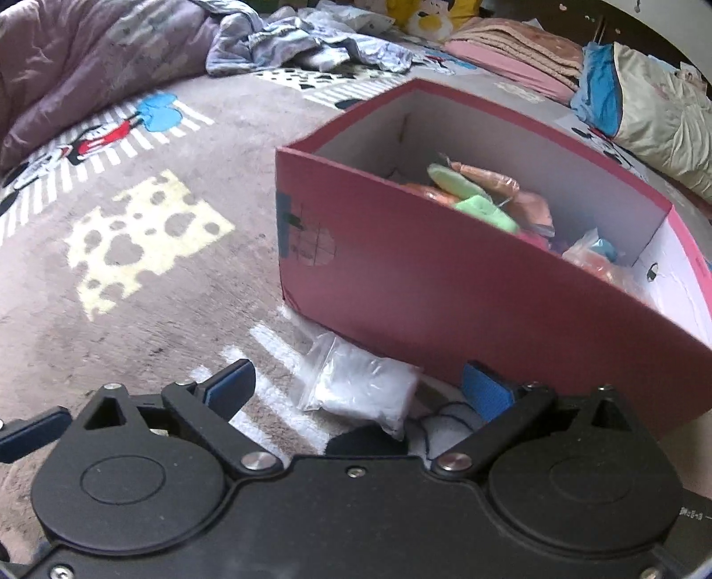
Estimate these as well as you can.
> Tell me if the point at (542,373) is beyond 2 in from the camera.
Yes
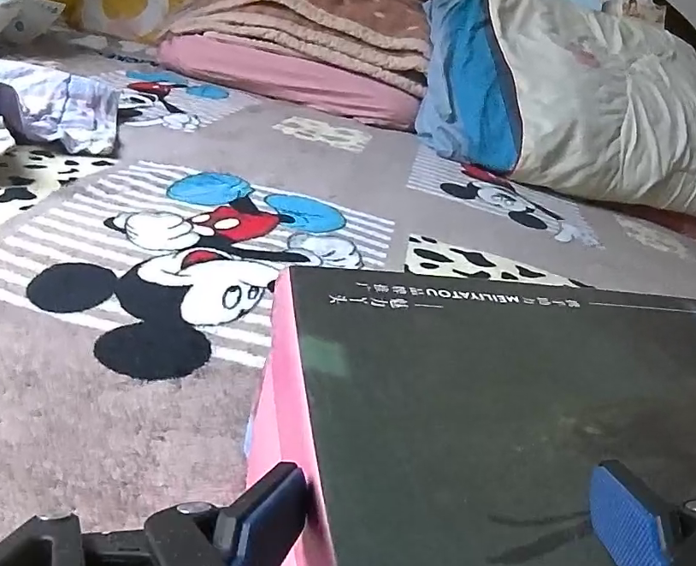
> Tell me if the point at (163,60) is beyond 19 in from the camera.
Yes
